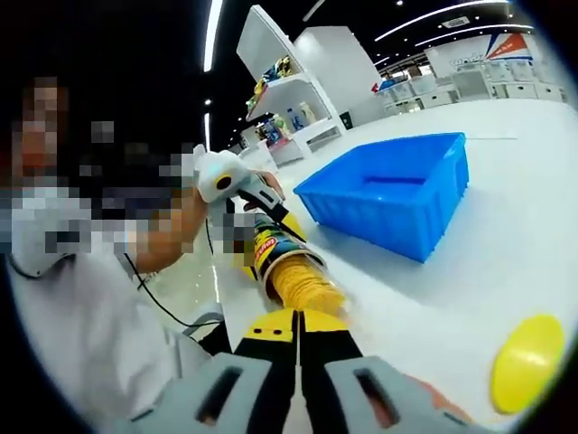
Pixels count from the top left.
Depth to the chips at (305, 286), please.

5.3 inches

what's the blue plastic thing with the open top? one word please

bin

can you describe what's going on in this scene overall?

a gripper is reaching toward a tipped-over container with yellowish chips coming out of it on a white surface, and someone on the left is holding another white gripper by it. a blue plastic bin and a smooth yellow object are on the same surface. behind them is a bright room with a dark ceiling, strip lights and white shelves with bottles and other items.

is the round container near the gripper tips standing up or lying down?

lying on its side

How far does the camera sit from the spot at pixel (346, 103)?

91.5 inches

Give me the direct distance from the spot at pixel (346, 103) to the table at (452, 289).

112.1 inches

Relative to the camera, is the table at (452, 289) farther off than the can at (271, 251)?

no

